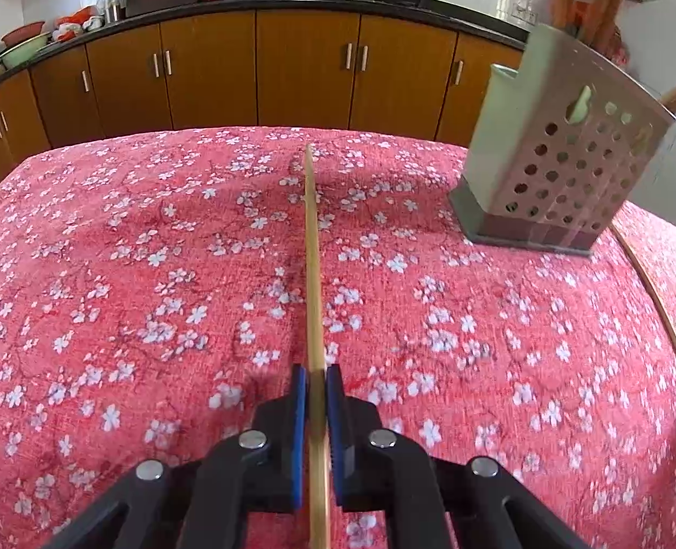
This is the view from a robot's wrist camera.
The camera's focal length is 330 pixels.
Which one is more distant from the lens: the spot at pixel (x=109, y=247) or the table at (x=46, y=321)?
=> the spot at pixel (x=109, y=247)
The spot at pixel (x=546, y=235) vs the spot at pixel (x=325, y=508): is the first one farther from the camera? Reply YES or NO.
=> YES
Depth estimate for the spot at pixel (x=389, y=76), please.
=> 45.5 in
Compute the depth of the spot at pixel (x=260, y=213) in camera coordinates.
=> 7.8 in
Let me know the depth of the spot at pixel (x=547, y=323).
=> 6.5 in
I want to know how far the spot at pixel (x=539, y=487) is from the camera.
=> 4.0 in
